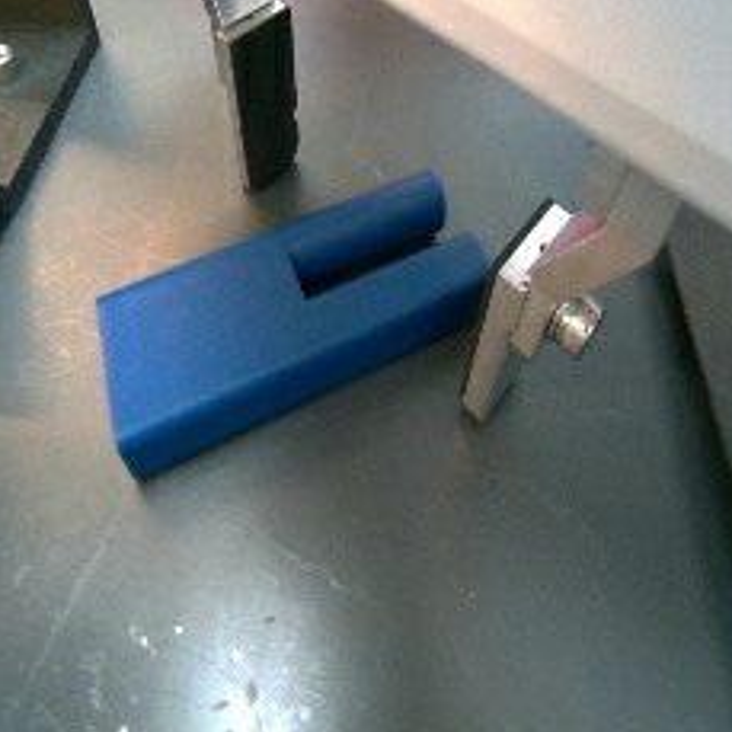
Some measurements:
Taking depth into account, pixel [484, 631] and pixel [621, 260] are 2.5 inches apart.
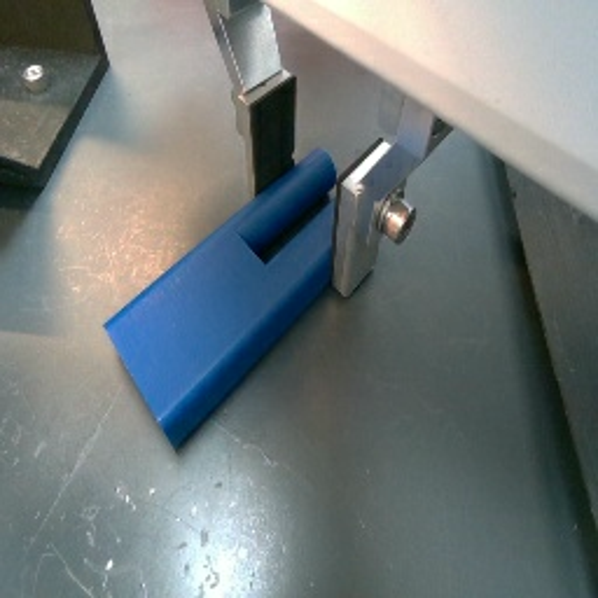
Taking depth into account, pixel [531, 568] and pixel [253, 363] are 3.6 inches apart.
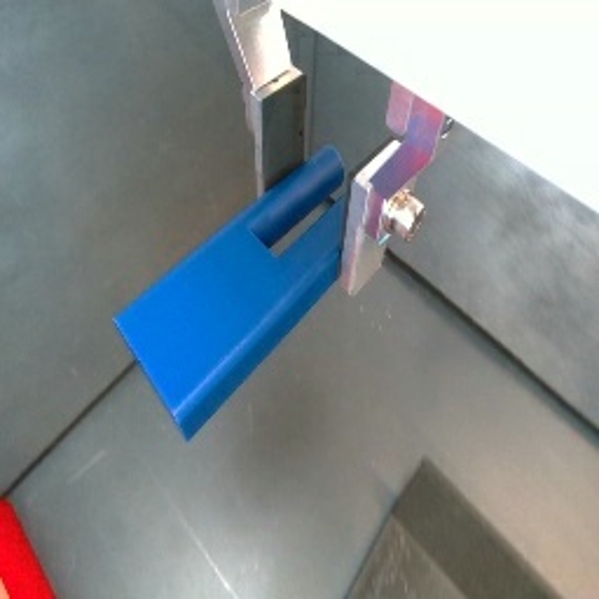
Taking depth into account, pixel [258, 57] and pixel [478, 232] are 10.1 inches apart.
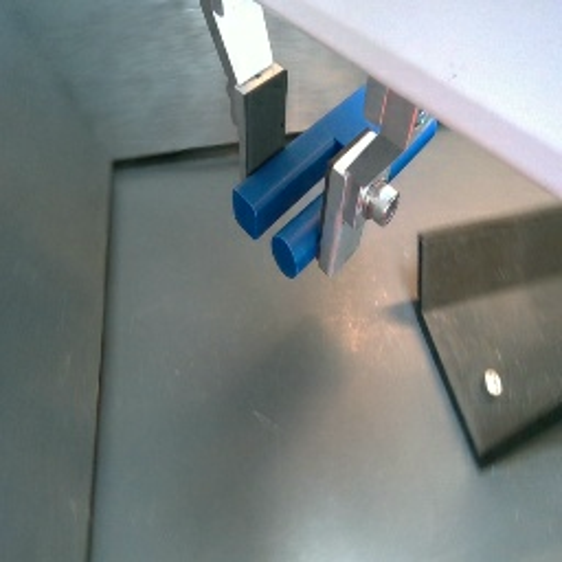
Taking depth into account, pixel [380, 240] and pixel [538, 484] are 5.8 inches apart.
